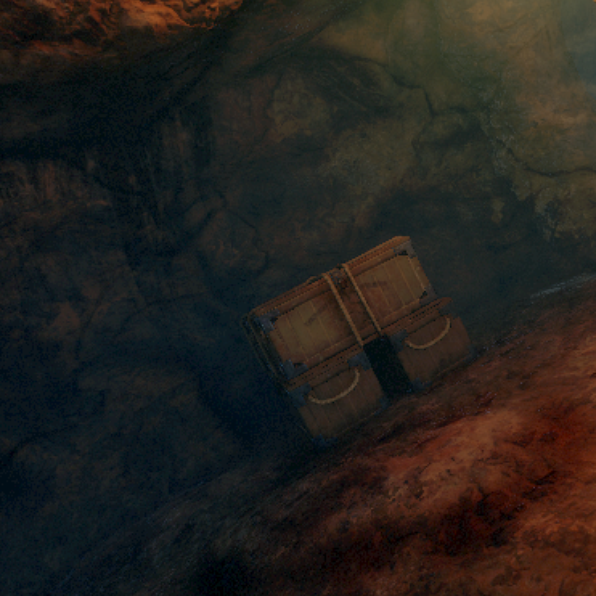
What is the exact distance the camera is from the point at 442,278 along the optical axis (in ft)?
31.2

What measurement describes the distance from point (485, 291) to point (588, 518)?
7315mm

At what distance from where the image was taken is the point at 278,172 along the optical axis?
9.90m

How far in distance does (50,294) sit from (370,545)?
22.9 ft

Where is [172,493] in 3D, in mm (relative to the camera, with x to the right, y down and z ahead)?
(-1610, 2582, 6988)

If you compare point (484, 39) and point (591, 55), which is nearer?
point (484, 39)

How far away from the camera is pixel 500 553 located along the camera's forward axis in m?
2.54

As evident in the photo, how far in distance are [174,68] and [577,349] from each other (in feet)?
20.0

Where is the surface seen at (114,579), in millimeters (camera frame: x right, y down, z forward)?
(-1789, 2797, 5341)

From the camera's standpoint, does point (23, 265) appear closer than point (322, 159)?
Yes

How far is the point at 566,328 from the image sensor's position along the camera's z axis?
545cm

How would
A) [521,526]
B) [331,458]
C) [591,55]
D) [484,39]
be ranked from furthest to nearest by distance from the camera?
[591,55], [484,39], [331,458], [521,526]

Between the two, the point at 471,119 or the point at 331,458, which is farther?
the point at 471,119

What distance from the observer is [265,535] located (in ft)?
13.8

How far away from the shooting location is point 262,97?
8.70m

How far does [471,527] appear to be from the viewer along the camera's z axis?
9.89 ft

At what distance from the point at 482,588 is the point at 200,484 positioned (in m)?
5.04

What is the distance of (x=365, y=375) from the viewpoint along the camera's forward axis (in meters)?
5.88

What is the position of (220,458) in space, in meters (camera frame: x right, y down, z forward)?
(-1.01, 2.19, 7.15)

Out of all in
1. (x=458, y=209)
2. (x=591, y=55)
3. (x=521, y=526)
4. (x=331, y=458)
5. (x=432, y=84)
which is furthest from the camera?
(x=591, y=55)

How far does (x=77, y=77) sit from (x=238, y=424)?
542cm

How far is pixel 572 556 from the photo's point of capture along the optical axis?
86.2 inches

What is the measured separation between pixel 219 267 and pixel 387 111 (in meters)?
4.22
